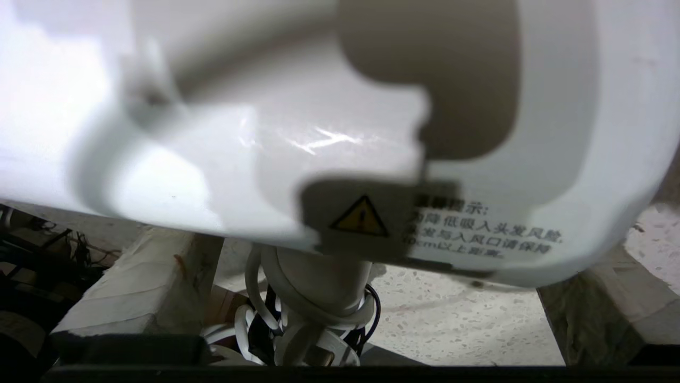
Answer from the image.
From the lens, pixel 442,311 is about 19.1 centimeters away.
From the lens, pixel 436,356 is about 22.6 centimeters away.
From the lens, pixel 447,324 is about 19.9 centimeters away.
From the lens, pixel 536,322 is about 19.1 centimeters away.
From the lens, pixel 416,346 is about 21.9 centimeters away.
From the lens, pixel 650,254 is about 14.9 centimeters away.
